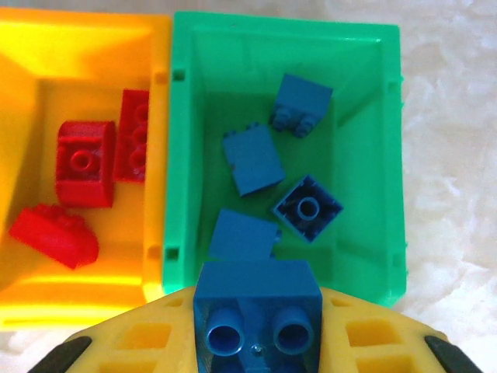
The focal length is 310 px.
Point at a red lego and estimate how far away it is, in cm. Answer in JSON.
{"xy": [59, 235], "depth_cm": 19.2}
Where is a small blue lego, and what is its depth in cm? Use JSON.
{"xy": [307, 209], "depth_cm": 19.2}
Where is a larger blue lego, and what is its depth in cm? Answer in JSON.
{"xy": [258, 310], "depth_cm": 7.1}
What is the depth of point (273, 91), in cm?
23.0
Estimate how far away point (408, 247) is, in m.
0.233
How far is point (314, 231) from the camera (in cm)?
18.8
